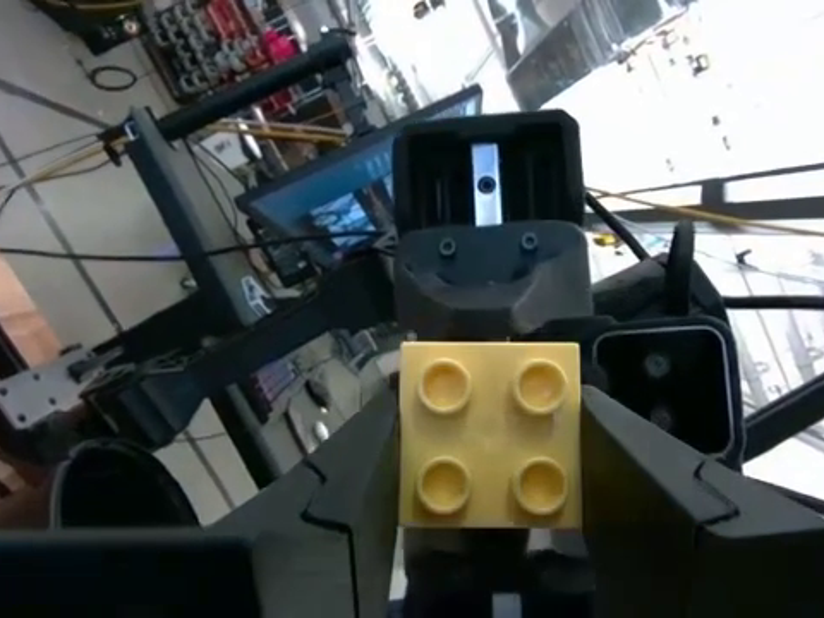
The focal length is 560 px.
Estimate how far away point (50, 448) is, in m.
0.538
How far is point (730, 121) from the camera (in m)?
2.256
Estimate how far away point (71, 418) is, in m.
0.548
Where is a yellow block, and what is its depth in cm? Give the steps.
Location: (490, 393)
Edges: (489, 344), (489, 526)
Size in pixels = 526 - 344 = 182 px
True size: about 3.0 cm
Distance = focal length * true size / size in pixels = 560 * 3.0 / 182 = 9.2 cm
